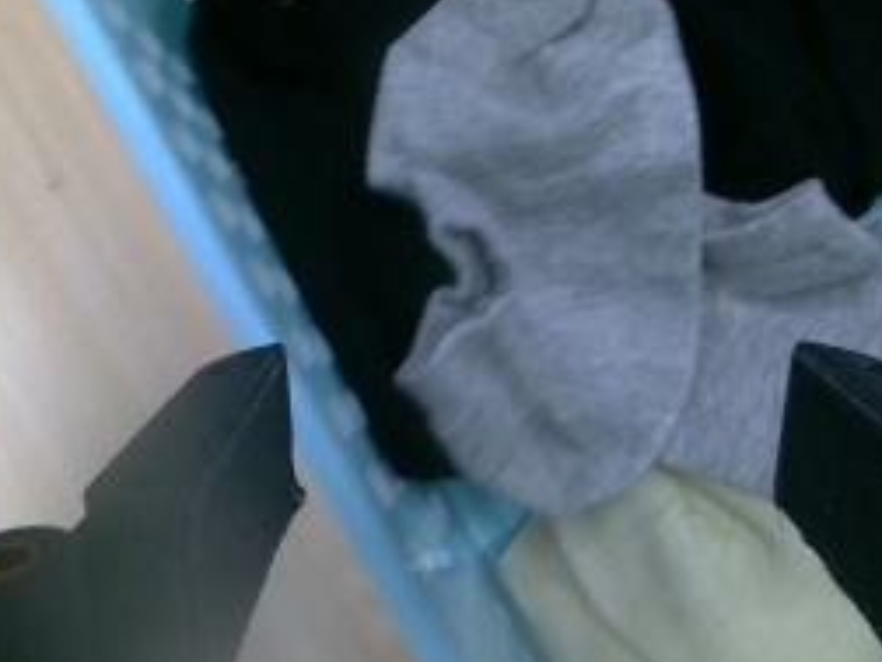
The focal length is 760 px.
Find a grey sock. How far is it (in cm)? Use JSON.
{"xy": [533, 127], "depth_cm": 18.1}
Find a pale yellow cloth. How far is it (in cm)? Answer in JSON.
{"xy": [708, 642], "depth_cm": 18.9}
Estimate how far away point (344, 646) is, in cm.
20.8
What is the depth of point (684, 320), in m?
0.184
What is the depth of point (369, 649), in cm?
20.8
